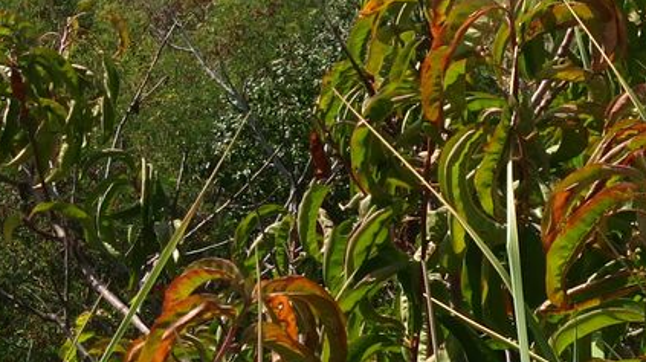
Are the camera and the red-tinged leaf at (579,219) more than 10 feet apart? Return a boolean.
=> False
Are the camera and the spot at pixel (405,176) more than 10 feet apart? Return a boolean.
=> False
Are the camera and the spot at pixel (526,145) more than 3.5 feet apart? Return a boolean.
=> True
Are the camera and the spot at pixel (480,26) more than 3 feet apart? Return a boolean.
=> True
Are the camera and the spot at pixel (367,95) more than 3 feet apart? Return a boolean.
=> True
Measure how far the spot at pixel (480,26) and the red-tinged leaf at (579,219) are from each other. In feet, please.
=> 0.5 feet.
